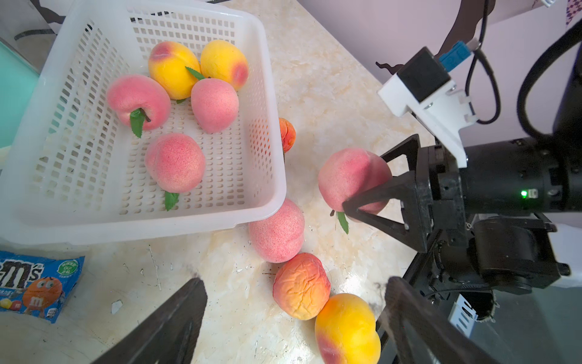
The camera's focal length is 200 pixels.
> State the lateral offset of the wrinkled peach at (301,285) with respect to the gripper tips. Reply in plain English.
For the wrinkled peach at (301,285): 1.0 centimeters to the right.
> State the lateral offset of the pink peach at (349,173) with respect to the gripper tips. Reply in plain English.
For the pink peach at (349,173): 6.0 centimeters to the right.
> What forward advance puts the fingertips level with the pink peach at (349,173)? Reply in plain English.
Looks like 13.3 centimeters.
> The wrinkled peach at (301,285): how far in front of the fingers, along the direction the hand points? Reply in plain English.
Approx. 10.1 centimeters.
